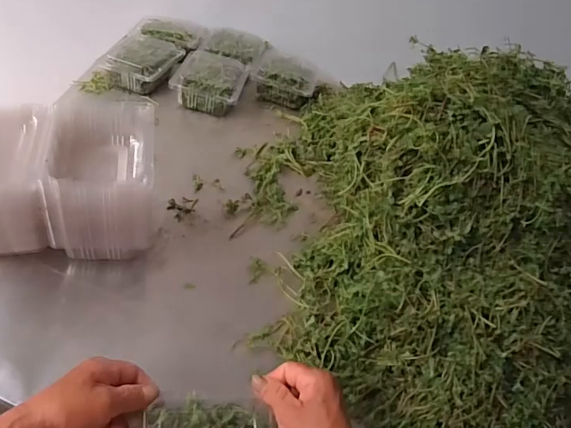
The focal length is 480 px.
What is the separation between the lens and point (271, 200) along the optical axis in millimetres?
675

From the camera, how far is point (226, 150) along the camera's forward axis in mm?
748

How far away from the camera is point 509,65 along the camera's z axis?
0.660 m

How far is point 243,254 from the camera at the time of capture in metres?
0.602

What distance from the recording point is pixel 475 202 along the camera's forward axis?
53.7 centimetres

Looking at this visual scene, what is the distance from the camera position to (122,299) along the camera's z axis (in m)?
0.523

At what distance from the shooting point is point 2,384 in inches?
15.81

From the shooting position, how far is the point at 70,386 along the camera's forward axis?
331 mm
